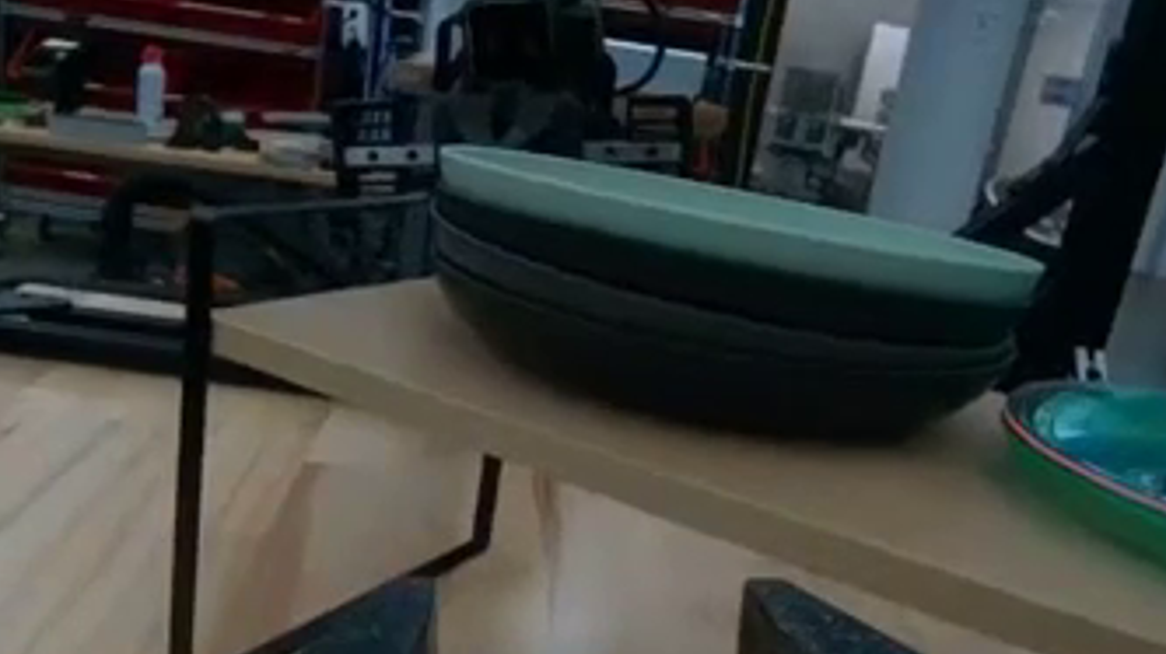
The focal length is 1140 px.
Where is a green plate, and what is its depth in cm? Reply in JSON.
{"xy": [758, 229], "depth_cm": 29.3}
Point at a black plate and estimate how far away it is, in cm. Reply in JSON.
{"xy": [663, 274], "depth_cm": 30.4}
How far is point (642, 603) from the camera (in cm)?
55.2
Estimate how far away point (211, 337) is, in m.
0.373
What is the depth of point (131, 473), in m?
0.613
